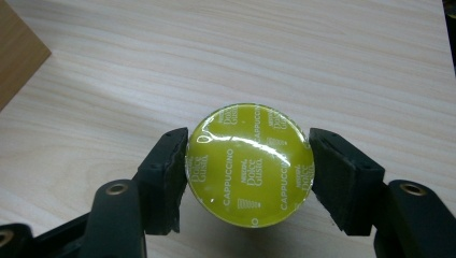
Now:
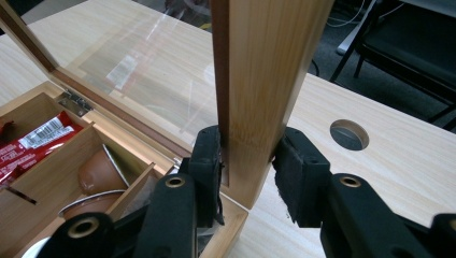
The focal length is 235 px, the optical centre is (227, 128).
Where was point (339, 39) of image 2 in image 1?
out of view
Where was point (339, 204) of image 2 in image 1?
on the gripper
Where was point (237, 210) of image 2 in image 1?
out of view
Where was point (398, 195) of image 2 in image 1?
out of view
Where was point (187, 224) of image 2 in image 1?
on the gripper
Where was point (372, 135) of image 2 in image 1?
out of view
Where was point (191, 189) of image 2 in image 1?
on the gripper
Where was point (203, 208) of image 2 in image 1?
on the gripper
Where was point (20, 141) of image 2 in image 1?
out of view
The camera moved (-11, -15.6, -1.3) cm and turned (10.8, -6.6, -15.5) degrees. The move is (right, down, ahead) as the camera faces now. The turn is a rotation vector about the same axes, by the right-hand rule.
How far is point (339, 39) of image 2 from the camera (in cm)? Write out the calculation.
Same point in image 1: out of view, so can't triangulate
Estimated depth: about 156.9 cm
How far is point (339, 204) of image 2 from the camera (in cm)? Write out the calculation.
Same point in image 1: it moves with the camera, so can't triangulate
Estimated depth: about 6.0 cm
